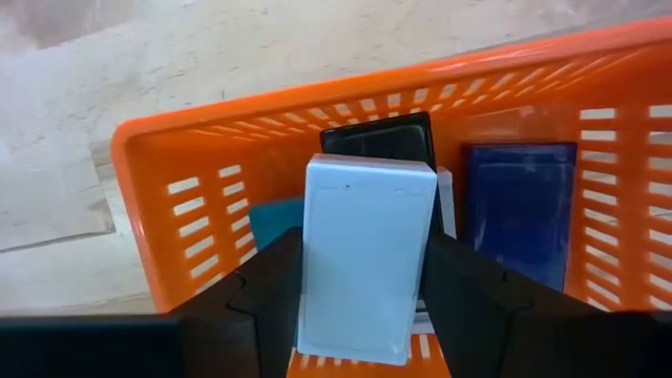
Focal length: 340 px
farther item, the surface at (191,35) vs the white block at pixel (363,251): the surface at (191,35)
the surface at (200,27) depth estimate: 141 mm
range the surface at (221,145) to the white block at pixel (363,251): 65 mm
